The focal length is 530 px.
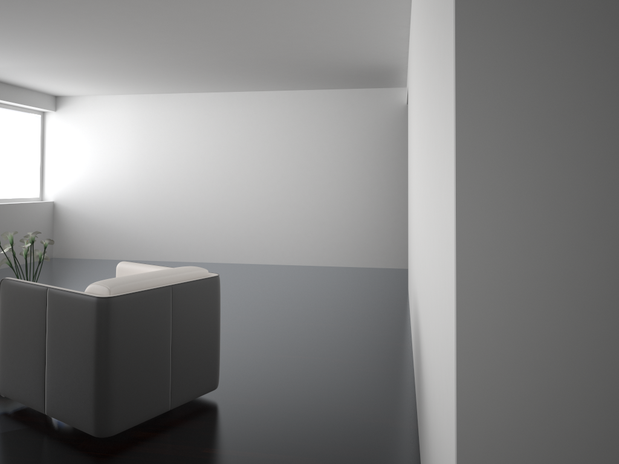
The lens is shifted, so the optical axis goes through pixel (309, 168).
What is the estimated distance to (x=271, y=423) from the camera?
258 cm

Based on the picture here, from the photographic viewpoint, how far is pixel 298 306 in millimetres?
5026

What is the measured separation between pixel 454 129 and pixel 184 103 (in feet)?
24.4

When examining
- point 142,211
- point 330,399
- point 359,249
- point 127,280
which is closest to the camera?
point 127,280

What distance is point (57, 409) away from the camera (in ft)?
8.13

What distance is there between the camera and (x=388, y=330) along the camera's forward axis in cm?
423

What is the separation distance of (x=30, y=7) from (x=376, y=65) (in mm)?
3482

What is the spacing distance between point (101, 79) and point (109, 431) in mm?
5431

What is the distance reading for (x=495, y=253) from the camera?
2.65 feet

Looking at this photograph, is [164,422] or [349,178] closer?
[164,422]

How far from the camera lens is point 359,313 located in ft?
15.6

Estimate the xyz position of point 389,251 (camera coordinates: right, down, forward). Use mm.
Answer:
(1105, 1144, 7346)

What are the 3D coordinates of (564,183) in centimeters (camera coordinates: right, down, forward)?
(38, 2, 79)

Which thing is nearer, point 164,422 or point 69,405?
point 69,405

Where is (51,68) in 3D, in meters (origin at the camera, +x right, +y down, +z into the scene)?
(-3.04, -1.17, 6.25)

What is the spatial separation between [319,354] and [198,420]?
118 centimetres

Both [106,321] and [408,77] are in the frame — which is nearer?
[106,321]

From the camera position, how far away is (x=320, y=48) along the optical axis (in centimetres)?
527

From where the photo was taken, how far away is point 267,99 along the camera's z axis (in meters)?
7.71

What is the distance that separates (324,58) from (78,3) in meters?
2.54

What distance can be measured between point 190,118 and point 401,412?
599 centimetres

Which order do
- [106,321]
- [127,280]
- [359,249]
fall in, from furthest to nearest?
1. [359,249]
2. [127,280]
3. [106,321]

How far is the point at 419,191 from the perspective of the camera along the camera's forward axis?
2306mm
